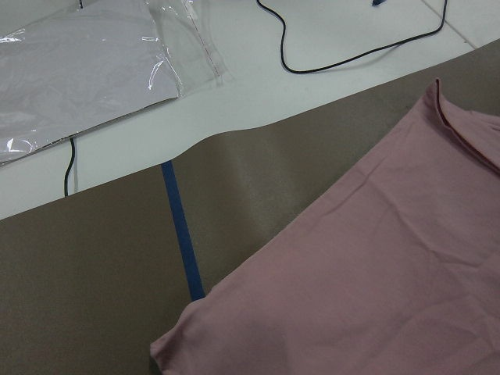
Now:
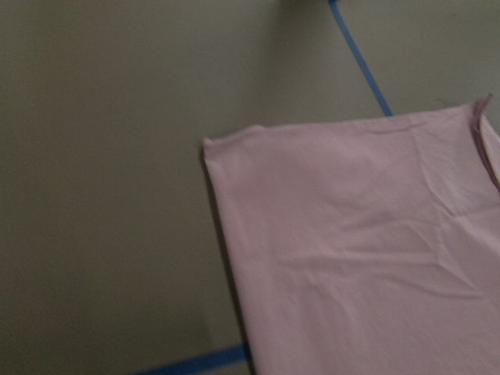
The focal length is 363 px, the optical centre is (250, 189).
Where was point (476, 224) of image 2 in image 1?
out of view
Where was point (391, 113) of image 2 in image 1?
out of view
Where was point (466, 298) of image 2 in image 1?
out of view
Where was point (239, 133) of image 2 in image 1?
out of view
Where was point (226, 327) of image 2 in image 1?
out of view
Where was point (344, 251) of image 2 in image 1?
out of view
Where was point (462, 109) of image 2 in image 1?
out of view
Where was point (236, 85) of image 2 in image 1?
out of view
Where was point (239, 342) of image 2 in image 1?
out of view
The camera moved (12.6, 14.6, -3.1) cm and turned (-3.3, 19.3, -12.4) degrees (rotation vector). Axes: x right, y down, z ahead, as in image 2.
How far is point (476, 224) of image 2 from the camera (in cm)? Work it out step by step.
Same point in image 1: out of view, so can't triangulate
Estimated depth ≈ 31.7 cm
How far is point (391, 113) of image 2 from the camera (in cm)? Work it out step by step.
Same point in image 1: out of view, so can't triangulate
Estimated depth ≈ 36.0 cm
